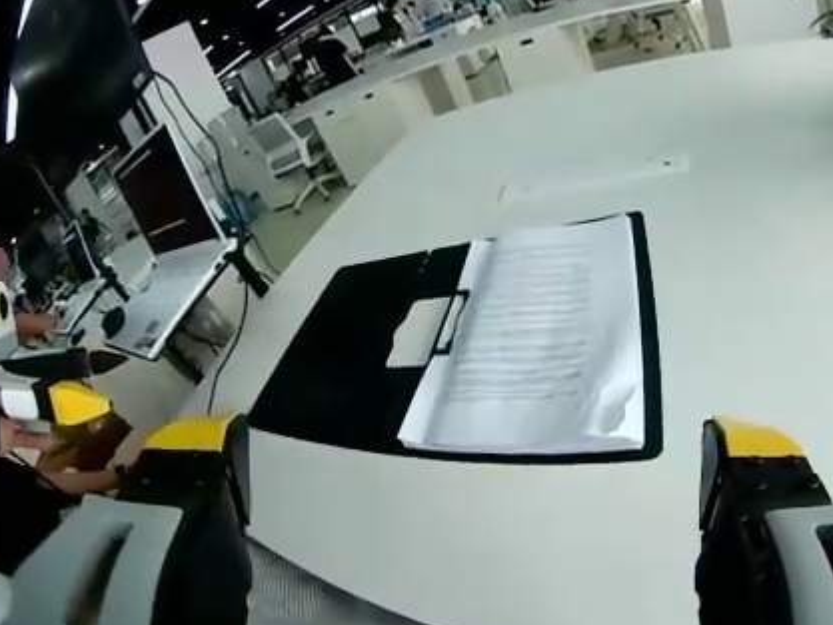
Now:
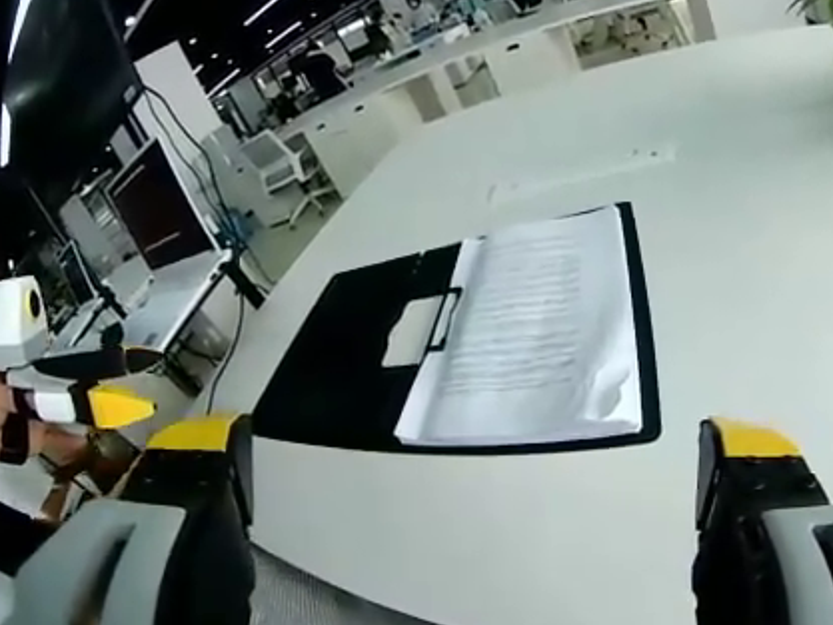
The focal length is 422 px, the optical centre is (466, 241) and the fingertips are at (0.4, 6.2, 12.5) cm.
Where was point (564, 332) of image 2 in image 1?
[571, 343]
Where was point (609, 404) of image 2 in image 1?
[614, 421]
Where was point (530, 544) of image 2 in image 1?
[530, 553]
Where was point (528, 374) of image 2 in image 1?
[534, 384]
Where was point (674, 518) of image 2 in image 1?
[674, 532]
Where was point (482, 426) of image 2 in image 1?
[486, 434]
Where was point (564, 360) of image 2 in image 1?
[570, 372]
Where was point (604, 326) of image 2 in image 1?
[611, 339]
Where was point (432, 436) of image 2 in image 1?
[436, 441]
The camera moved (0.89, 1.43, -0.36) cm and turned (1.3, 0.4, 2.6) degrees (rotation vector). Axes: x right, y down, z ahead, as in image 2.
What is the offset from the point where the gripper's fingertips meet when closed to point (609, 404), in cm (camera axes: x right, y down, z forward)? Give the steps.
In image 1: (614, 421)
Lens distortion: too large to triangulate
Estimated depth ≈ 28.6 cm
Right of the camera ≈ 10.7 cm
Down from the camera ≈ 12.2 cm
From the fingertips = (right, down, depth) - fingertips = (10.7, 12.2, 28.6) - (0.4, 6.2, 12.5) = (10.3, 6.0, 16.1) cm
Would the fingertips close on that exact spot? no
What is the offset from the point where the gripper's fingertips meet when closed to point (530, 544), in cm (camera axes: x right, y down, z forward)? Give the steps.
In image 1: (530, 553)
Lens distortion: too large to triangulate
Estimated depth ≈ 23.4 cm
Right of the camera ≈ 4.4 cm
Down from the camera ≈ 20.8 cm
From the fingertips = (right, down, depth) - fingertips = (4.4, 20.8, 23.4) - (0.4, 6.2, 12.5) = (4.0, 14.6, 10.9) cm
Would the fingertips close on that exact spot? no
